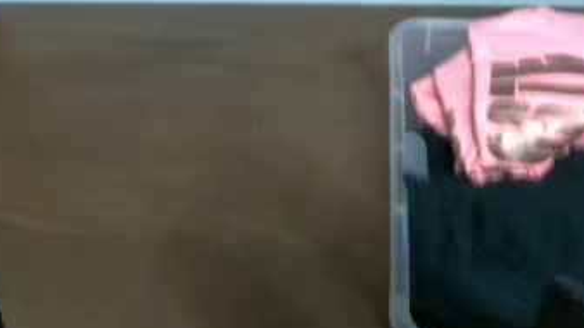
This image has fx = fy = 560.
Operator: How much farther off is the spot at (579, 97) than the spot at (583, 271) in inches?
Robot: 1.9
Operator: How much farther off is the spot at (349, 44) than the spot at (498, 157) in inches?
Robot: 11.2
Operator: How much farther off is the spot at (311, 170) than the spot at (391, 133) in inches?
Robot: 5.5
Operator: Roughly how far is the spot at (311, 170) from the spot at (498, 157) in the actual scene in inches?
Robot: 8.0
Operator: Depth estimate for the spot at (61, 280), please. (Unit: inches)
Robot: 18.5
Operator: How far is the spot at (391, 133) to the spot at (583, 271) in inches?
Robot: 5.6
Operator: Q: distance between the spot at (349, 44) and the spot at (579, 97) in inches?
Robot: 12.7
